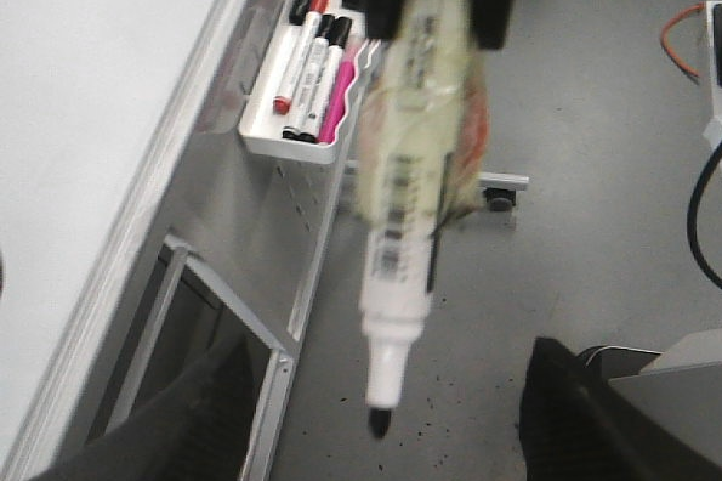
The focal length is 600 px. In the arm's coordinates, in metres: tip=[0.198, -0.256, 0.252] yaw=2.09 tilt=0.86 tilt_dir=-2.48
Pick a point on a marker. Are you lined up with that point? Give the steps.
Marker: pixel (401, 243)
Spot straight below the gripper: (388, 381)
Gap right in the picture ≈ 0.004 m
Gap up in the picture ≈ 0.023 m
Picture right, in the arm's axes = (cos(yaw), sin(yaw)) = (cos(2.09), sin(2.09)) = (-0.496, 0.868)
Picture up, in the arm's axes = (-sin(yaw), cos(yaw)) = (-0.868, -0.496)
Move = gap right * picture right + gap up * picture up = 0.004 * (-0.496, 0.868) + 0.023 * (-0.868, -0.496) = (-0.022, -0.008) m
New position = tip + move = (0.198, -0.256) + (-0.022, -0.008) = (0.176, -0.264) m
Distance to move = sqrt((-0.022)^2 + (-0.008)^2) = 0.023 m
Lined up (within 0.02 m)? 0.023 >= 0.02, so no
